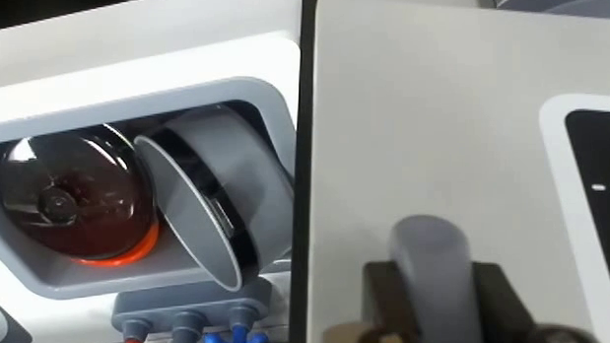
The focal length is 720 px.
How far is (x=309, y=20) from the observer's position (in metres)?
0.41

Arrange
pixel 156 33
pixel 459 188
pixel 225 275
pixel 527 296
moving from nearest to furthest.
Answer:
pixel 527 296 → pixel 459 188 → pixel 156 33 → pixel 225 275

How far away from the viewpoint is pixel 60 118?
44.6 cm

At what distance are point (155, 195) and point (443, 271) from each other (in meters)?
0.39

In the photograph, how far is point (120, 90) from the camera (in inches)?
17.01

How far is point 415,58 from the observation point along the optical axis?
246mm

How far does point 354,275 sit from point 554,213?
6.5cm

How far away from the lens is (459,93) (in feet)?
0.78

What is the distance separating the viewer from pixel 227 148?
45.5cm

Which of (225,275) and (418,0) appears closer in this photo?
(418,0)

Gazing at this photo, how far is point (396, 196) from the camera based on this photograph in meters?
0.20

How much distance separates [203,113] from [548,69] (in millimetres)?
245

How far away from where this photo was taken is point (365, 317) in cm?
15.8

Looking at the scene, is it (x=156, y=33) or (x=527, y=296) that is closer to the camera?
(x=527, y=296)

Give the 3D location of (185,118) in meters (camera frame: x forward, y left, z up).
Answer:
(0.453, 0.074, 0.032)

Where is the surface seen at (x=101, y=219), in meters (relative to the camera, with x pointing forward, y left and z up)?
(0.527, 0.149, -0.035)

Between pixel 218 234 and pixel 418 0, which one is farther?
pixel 218 234

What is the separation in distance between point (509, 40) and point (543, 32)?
16mm

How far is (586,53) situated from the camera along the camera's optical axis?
0.854 feet

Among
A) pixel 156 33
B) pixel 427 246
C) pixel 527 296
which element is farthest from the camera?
pixel 156 33

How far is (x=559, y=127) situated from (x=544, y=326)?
0.11m

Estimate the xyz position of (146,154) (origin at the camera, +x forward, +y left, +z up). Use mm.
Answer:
(489, 107, 11)

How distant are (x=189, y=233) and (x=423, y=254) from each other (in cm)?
37.6
